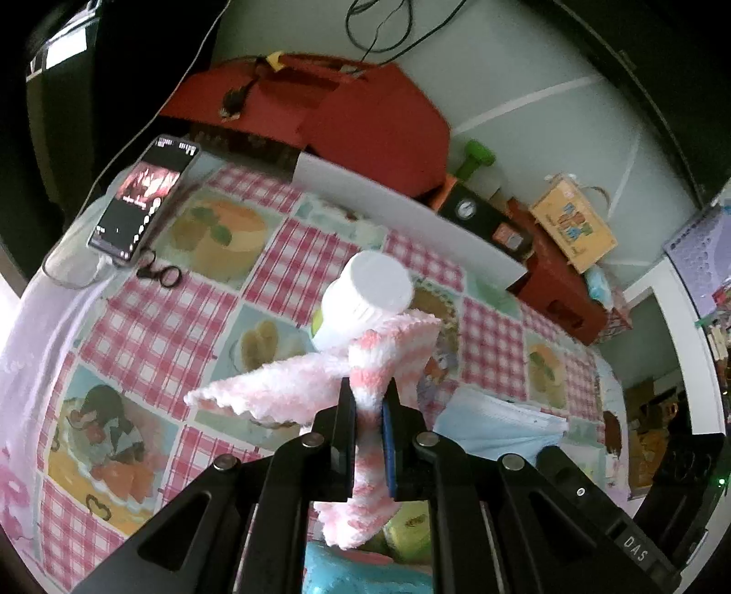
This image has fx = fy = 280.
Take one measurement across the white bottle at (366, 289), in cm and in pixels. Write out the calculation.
Physical size ≈ 6.8 cm
Endpoints: (322, 315), (405, 268)
Size in pixels = √((405 - 322)² + (315 - 268)²) = 95 px
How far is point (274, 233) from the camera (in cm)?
28.9
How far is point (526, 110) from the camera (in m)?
0.415
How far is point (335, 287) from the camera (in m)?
0.196
